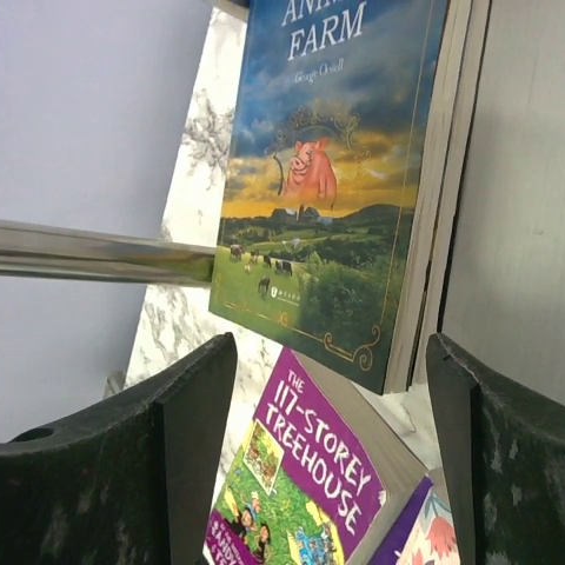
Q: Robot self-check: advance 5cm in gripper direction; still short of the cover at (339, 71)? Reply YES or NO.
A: YES
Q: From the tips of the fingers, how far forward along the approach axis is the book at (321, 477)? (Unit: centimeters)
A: 0.9cm forward.
